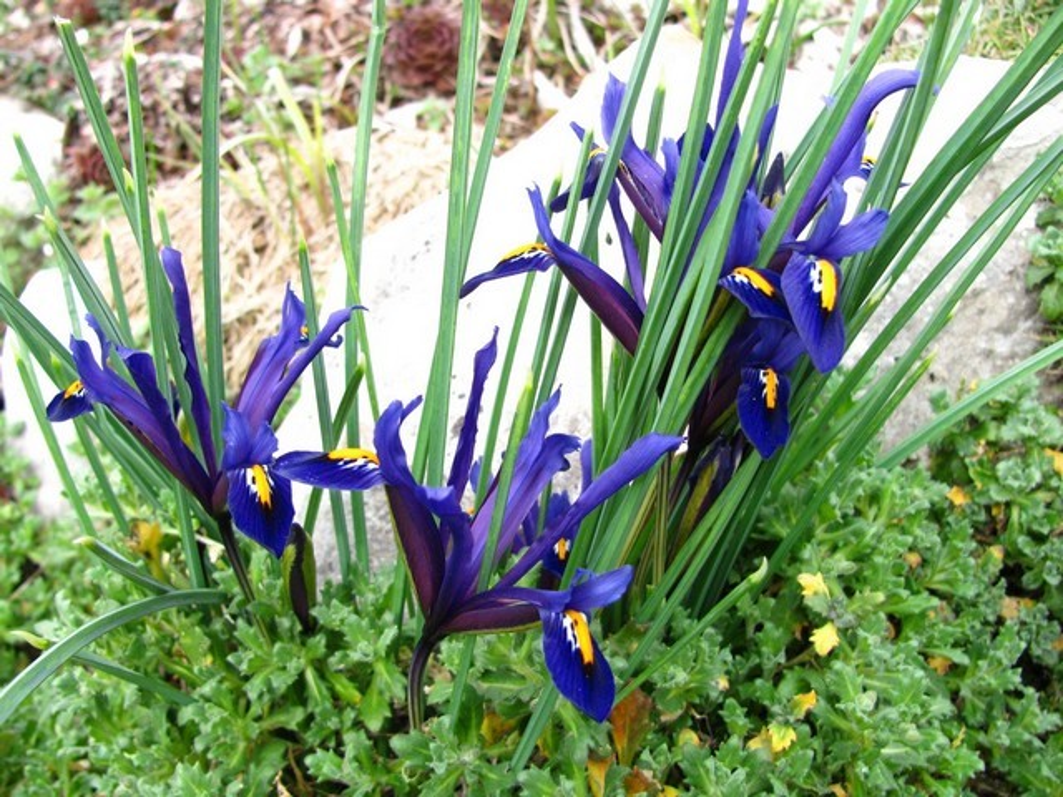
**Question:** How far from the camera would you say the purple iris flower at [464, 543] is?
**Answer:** 31.6 centimetres

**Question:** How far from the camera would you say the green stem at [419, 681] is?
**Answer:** 35.1 centimetres

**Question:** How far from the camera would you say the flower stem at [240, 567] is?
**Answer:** 36.4 centimetres

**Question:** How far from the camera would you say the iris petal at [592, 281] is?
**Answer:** 32.1 centimetres

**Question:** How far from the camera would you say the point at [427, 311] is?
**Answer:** 47.1 centimetres

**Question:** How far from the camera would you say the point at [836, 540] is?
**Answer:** 39.3 centimetres

